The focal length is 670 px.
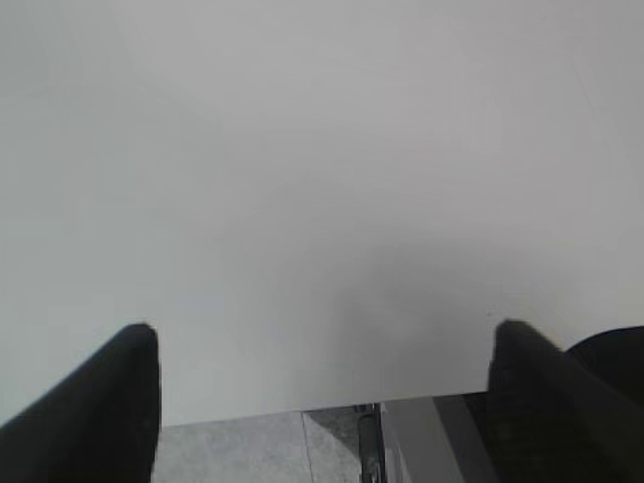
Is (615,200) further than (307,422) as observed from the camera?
No

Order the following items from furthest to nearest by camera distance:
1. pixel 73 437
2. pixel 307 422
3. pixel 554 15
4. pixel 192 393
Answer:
pixel 307 422, pixel 192 393, pixel 554 15, pixel 73 437

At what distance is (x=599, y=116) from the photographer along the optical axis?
12.37 inches

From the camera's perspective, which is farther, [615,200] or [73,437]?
[615,200]

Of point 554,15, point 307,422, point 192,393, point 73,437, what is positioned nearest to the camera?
point 73,437

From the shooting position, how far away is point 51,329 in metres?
0.337

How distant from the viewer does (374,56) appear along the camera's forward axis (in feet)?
1.012

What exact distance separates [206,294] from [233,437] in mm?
1010

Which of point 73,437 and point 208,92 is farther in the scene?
point 208,92

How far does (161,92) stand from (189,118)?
1.8cm

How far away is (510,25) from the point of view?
1.003 ft

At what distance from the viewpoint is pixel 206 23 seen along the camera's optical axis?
0.306 metres

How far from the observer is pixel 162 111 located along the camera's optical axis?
315 mm

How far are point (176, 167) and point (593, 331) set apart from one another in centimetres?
21.7

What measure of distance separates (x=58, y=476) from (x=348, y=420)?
1235 millimetres

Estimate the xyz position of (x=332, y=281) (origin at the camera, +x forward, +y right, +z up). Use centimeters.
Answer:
(33.1, 0.5, -1.9)

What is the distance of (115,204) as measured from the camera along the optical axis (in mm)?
324

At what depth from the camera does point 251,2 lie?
304mm

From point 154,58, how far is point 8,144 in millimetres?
81

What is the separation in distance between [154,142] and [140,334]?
0.220 m

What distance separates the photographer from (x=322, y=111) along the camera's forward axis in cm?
31.4

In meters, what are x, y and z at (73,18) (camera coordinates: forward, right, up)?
(0.306, -0.115, 0.103)

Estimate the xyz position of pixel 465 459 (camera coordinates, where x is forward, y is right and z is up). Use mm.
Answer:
(818, 168, -254)
